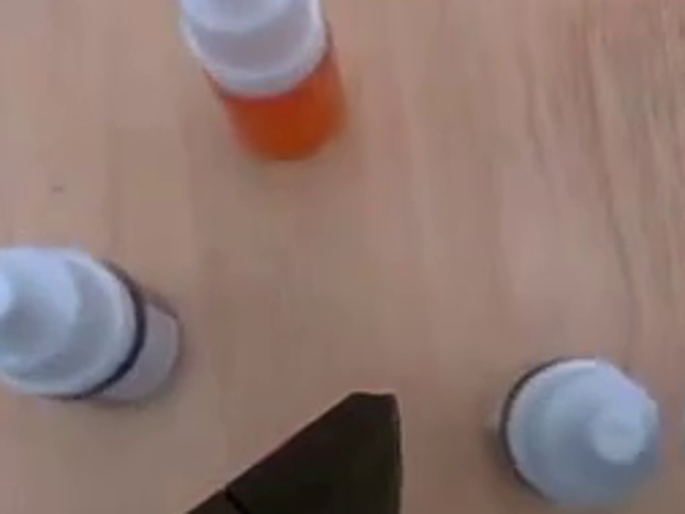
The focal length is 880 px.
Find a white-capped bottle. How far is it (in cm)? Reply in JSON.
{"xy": [580, 431], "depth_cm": 9.7}
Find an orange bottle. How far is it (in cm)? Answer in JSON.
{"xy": [262, 42], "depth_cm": 10.7}
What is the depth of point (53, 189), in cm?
13.8
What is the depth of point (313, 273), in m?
0.137
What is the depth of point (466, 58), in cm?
14.6
